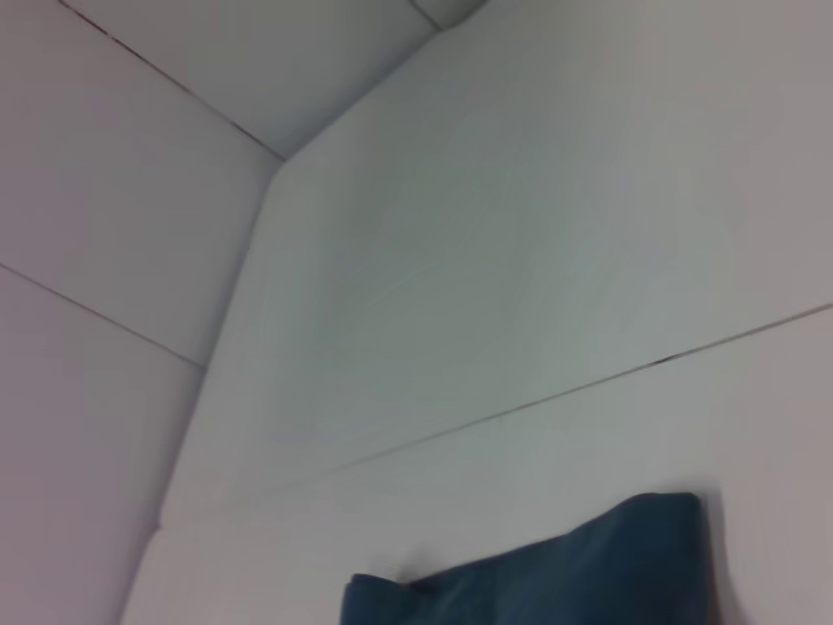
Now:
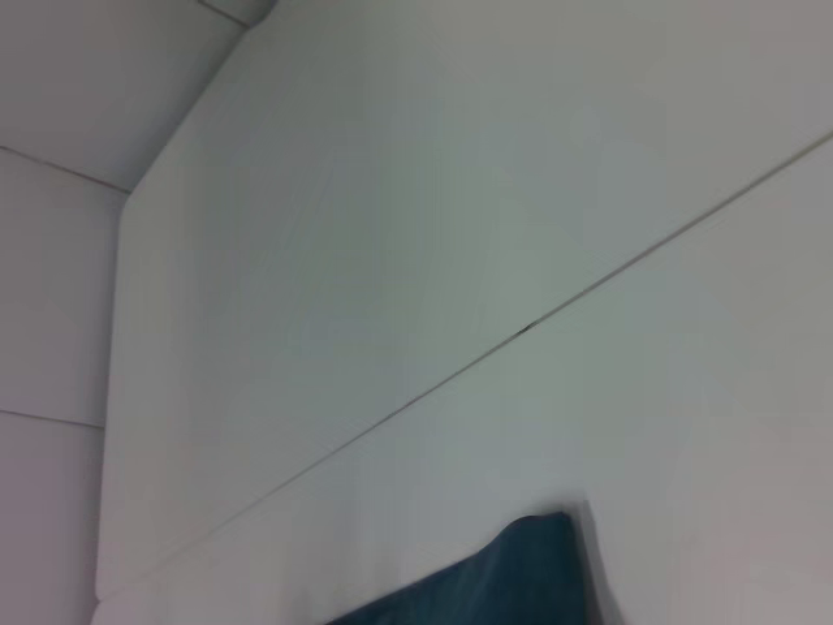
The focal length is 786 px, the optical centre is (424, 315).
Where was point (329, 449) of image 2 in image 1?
[427, 433]
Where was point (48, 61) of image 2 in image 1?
[250, 19]
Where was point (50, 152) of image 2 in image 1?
[225, 105]
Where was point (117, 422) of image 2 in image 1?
[219, 365]
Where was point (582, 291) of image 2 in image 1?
[738, 333]
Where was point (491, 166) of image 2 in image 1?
[665, 196]
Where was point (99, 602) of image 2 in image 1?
[159, 528]
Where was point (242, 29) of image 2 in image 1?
[435, 31]
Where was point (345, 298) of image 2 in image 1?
[477, 294]
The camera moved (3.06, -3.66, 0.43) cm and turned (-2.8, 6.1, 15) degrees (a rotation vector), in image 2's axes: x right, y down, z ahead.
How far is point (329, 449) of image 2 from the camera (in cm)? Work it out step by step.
In image 1: (427, 433)
Lens distortion: small
Without the rotation = (427, 433) rotated by (2.8, -6.1, -15) degrees = (370, 401)
Parallax in y = 401 - 449 = -48 px
Pixels from centre = 401 - 315 = 86 px
Depth = (focal length * move down - pixels from centre * move ahead) / parallax = (786 * (-3.66) - 86 * 0.43) / (-48) = (-2876.76 - 36.98) / (-48) = -2913.74 / (-48) = 60.7 cm
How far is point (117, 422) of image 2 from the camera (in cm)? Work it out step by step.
In image 1: (219, 365)
Lens distortion: small
Without the rotation = (219, 365) rotated by (2.8, -6.1, -15) degrees = (144, 392)
Parallax in y = 392 - 422 = -30 px
Pixels from centre = 392 - 315 = 77 px
Depth = (focal length * move down - pixels from centre * move ahead) / parallax = (786 * (-3.66) - 77 * 0.43) / (-30) = (-2876.76 - 33.11) / (-30) = -2909.87 / (-30) = 97.0 cm
